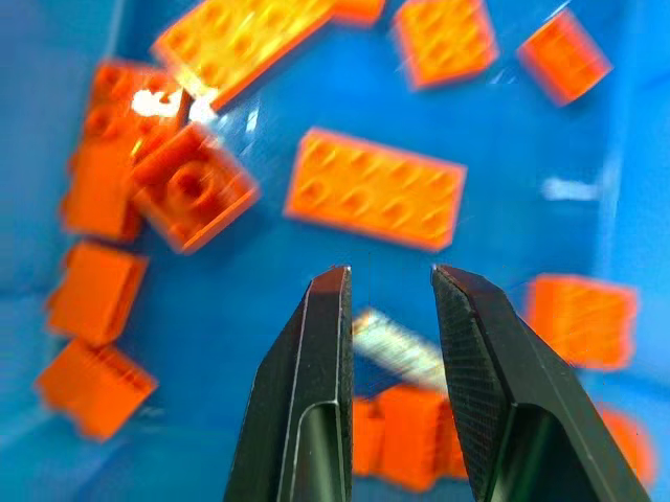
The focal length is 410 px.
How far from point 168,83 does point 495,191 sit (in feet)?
0.428

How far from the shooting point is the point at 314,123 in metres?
0.155

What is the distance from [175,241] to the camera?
0.440 feet

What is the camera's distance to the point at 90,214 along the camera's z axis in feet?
0.426

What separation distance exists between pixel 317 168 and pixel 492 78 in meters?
0.087

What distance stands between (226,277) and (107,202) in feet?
0.147

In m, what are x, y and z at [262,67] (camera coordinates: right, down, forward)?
(-0.025, -0.067, 0.150)

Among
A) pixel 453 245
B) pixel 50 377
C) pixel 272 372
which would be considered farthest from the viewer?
pixel 453 245

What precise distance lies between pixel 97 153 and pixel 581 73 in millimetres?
188

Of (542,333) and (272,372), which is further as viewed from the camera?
(542,333)

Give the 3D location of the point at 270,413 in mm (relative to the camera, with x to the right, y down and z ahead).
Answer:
(-9, 24, 60)

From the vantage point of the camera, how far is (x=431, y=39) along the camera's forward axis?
160 mm

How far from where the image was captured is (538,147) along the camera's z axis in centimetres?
17.3

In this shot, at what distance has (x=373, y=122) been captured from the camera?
15.9 centimetres

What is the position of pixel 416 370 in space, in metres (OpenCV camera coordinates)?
(0.030, 0.042, 0.143)

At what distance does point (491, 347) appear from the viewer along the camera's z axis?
67 millimetres

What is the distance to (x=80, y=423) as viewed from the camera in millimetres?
131

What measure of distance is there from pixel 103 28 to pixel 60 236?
7.4 cm

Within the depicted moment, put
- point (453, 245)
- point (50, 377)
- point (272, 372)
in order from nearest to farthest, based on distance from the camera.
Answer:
1. point (272, 372)
2. point (50, 377)
3. point (453, 245)

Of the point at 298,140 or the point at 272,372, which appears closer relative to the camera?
the point at 272,372

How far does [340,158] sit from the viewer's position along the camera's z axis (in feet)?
0.475

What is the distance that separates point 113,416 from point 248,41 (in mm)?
136
